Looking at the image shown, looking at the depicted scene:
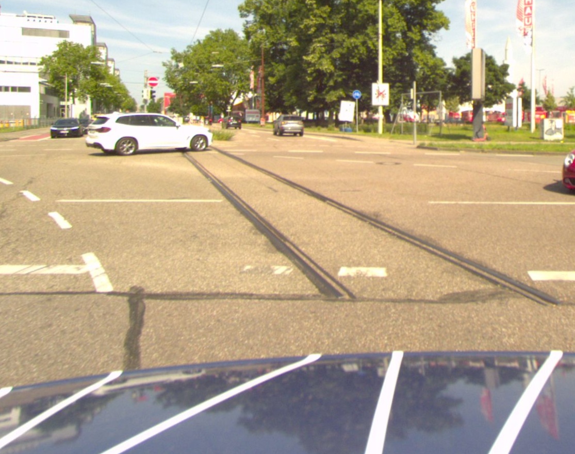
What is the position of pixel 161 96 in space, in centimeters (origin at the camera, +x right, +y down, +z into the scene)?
(-739, -799, 3000)

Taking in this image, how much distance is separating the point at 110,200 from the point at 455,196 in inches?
270

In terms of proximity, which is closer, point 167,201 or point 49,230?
point 49,230

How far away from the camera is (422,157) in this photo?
18444 millimetres

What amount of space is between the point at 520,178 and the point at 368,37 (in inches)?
1590

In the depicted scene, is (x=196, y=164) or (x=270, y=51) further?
(x=270, y=51)

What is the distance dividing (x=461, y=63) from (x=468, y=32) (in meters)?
13.6

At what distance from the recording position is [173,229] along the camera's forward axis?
7713mm

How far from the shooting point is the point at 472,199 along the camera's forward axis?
8858mm

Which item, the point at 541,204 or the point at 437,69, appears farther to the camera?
the point at 437,69

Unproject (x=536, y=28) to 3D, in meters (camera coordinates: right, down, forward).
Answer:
(18.72, -14.64, 30.51)

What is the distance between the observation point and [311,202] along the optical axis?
9.34m

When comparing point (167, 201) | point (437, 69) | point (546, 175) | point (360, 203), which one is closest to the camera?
point (360, 203)

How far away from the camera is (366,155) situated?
18847 millimetres

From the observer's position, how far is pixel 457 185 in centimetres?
1055

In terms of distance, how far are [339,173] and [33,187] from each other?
7.23 metres

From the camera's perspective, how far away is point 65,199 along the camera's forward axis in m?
10.8

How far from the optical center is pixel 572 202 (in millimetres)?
8186

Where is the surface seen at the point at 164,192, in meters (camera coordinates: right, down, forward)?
(-2.50, -0.80, 11.02)

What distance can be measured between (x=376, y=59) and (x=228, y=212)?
47280 millimetres

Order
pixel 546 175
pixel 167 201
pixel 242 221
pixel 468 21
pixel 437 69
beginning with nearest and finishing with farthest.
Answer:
pixel 242 221 → pixel 167 201 → pixel 546 175 → pixel 468 21 → pixel 437 69

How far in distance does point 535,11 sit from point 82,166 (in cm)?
3135

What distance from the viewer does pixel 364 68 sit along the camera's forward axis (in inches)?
2135
